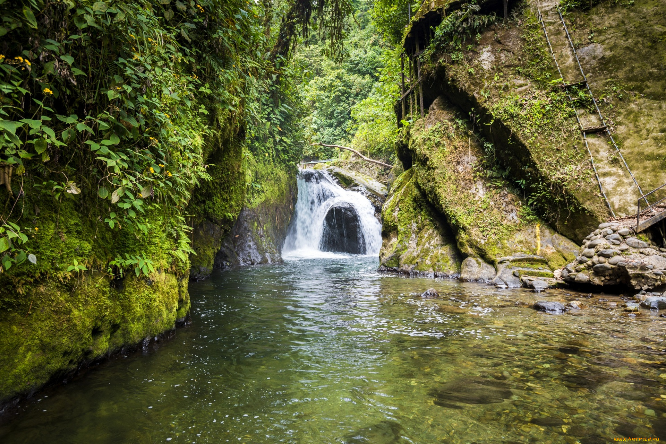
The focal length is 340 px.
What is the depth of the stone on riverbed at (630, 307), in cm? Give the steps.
Opposite edges: (621, 306), (639, 305)
True span: about 28.7 cm
Span in the image = sqrt((639 - 621)^2 + (306 - 305)^2) = 18 px
Depth = focal length * true span / span in the image = 340 * 28.7 / 18 = 542.1 cm
